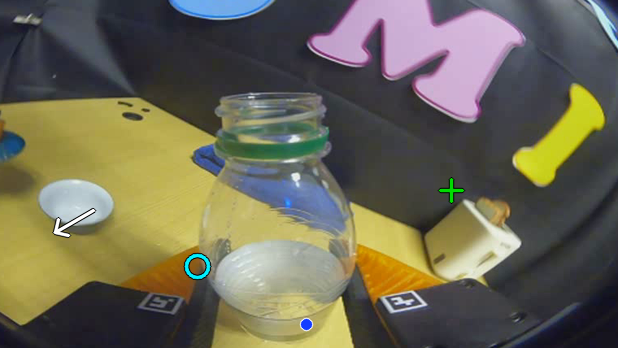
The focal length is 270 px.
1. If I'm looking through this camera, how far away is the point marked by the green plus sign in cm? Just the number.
58.4
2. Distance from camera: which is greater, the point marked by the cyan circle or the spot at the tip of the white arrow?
spot at the tip of the white arrow
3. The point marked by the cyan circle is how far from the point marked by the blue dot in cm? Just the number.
6.0
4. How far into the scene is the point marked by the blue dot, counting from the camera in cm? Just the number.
10.5
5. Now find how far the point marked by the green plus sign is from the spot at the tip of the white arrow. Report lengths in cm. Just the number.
73.4
